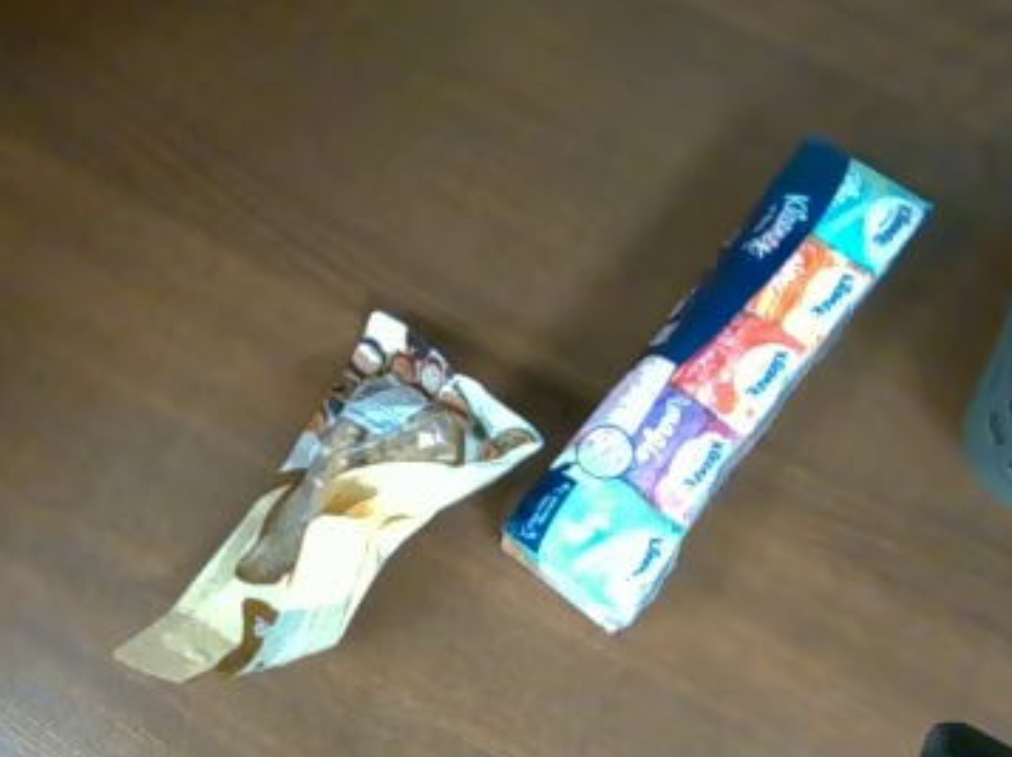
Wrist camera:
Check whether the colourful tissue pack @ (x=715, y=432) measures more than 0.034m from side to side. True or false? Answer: true
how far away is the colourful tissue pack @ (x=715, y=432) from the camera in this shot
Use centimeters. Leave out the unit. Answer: 43
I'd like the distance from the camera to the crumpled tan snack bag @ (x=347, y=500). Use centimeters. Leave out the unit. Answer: 44
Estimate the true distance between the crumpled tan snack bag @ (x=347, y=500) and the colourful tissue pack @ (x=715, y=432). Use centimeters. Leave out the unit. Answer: 18
